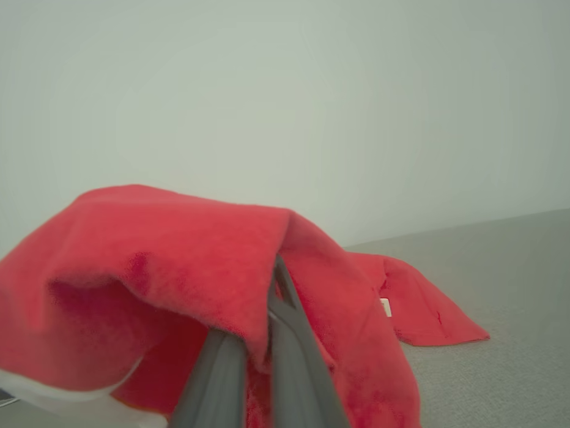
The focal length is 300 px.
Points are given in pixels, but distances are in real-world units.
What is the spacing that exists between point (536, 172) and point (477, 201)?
23.7 cm

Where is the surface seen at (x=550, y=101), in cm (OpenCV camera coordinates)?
(80.2, -34.0, 97.7)

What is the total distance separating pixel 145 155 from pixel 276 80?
353mm

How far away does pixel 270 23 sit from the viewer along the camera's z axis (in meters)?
0.685

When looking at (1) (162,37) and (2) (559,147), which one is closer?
(1) (162,37)

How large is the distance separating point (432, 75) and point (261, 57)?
1.484 ft

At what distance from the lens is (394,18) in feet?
2.499

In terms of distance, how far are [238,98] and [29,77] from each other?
437mm

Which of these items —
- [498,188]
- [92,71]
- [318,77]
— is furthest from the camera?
[498,188]

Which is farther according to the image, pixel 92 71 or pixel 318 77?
pixel 318 77

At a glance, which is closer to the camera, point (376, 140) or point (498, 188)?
point (376, 140)

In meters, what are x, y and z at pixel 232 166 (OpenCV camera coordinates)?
(-0.136, -0.118, 0.750)

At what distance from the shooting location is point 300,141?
778mm

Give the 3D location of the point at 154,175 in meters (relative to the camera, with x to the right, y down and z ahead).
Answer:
(-0.316, -0.094, 0.701)

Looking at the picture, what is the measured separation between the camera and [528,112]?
0.963 metres

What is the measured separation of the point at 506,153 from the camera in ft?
3.226

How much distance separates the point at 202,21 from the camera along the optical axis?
0.644m

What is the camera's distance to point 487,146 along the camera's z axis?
0.952m

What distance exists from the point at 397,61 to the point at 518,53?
0.388 m

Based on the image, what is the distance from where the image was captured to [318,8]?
2.315ft

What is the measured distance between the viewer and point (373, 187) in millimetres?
875

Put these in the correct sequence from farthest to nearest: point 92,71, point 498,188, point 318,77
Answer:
1. point 498,188
2. point 318,77
3. point 92,71

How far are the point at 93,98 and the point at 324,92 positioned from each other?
1.730ft
